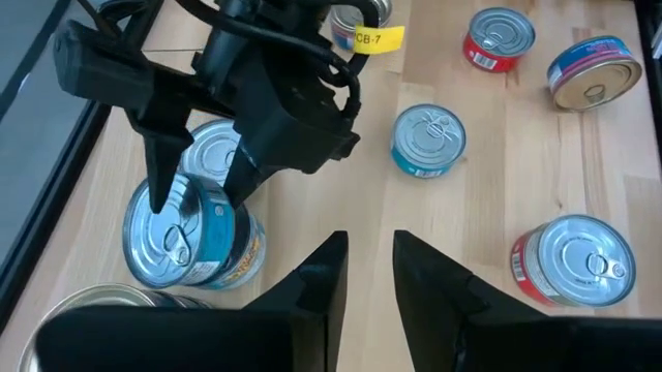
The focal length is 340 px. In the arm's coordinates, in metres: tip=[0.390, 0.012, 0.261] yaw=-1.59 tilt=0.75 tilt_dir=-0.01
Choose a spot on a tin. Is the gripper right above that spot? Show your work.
Tin: at (594, 71)
Going straight down, the gripper lands at: (348, 304)
Offset right in the image ≈ 0.283 m
Offset up in the image ≈ 0.242 m
Image right, in the arm's axes = (cos(yaw), sin(yaw)) = (cos(-1.59), sin(-1.59)) = (-0.019, -1.000)
Image up, in the arm's axes = (-sin(yaw), cos(yaw)) = (1.000, -0.019)
Move = offset right · image right + offset up · image up = 0.283 · (-0.019, -1.000) + 0.242 · (1.000, -0.019) = (0.237, -0.288) m
Target = tip + move = (0.390, 0.012) + (0.237, -0.288) = (0.627, -0.276) m
Length of the move = √(0.237² + (-0.288)²) = 0.373 m
Lined up (within 0.02 m)? 0.373 ≥ 0.02, so no
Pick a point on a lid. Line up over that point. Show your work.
Lid: at (161, 236)
Going straight down, the gripper lands at: (348, 304)
Offset right in the image ≈ -0.131 m
Offset up in the image ≈ 0.034 m
Image right, in the arm's axes = (cos(yaw), sin(yaw)) = (cos(-1.59), sin(-1.59)) = (-0.019, -1.000)
Image up, in the arm's axes = (-sin(yaw), cos(yaw)) = (1.000, -0.019)
Move = offset right · image right + offset up · image up = -0.131 · (-0.019, -1.000) + 0.034 · (1.000, -0.019) = (0.036, 0.130) m
Target = tip + move = (0.390, 0.012) + (0.036, 0.130) = (0.426, 0.142) m
Length of the move = √(0.036² + 0.130²) = 0.135 m
Lined up to begin with (within 0.02 m)? 0.135 ≥ 0.02, so no
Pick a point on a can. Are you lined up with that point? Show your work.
Can: at (573, 267)
Going straight down, the gripper lands at: (348, 304)
Offset right in the image ≈ 0.209 m
Offset up in the image ≈ 0.026 m
Image right, in the arm's axes = (cos(yaw), sin(yaw)) = (cos(-1.59), sin(-1.59)) = (-0.019, -1.000)
Image up, in the arm's axes = (-sin(yaw), cos(yaw)) = (1.000, -0.019)
Move = offset right · image right + offset up · image up = 0.209 · (-0.019, -1.000) + 0.026 · (1.000, -0.019) = (0.022, -0.209) m
Target = tip + move = (0.390, 0.012) + (0.022, -0.209) = (0.412, -0.197) m
Length of the move = √(0.022² + (-0.209)²) = 0.210 m
Lined up (within 0.02 m)? 0.210 ≥ 0.02, so no
